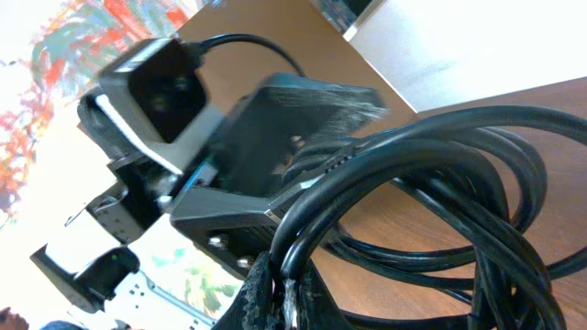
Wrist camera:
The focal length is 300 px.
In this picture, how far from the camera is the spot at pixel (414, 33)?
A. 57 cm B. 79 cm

B.

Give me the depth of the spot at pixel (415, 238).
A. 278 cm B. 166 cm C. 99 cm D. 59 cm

D.

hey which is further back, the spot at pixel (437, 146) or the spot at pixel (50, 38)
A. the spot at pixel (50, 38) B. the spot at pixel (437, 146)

A.

